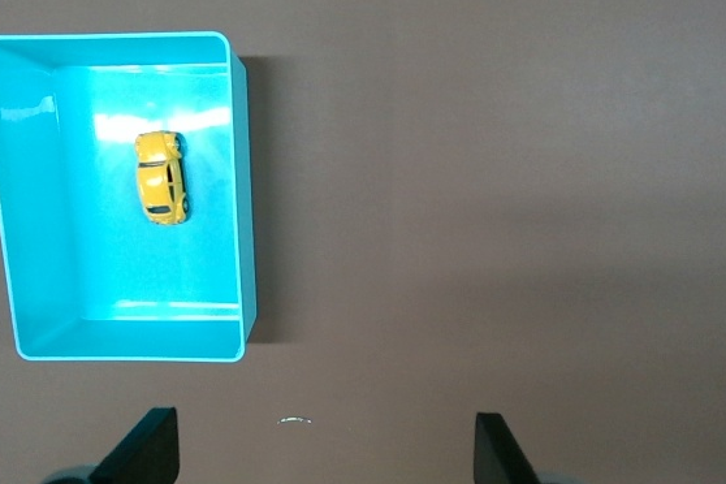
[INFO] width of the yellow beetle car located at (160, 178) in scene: 0.047 meters
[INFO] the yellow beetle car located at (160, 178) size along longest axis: 0.102 meters
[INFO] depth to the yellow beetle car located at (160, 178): 0.541 meters
